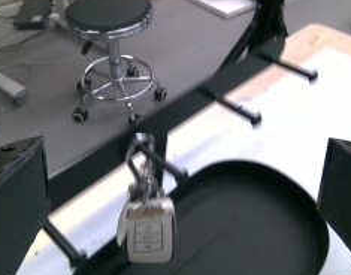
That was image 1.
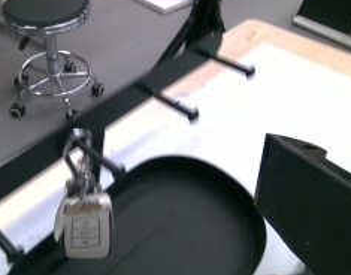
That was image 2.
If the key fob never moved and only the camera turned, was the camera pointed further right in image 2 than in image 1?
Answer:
yes
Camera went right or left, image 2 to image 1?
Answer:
left
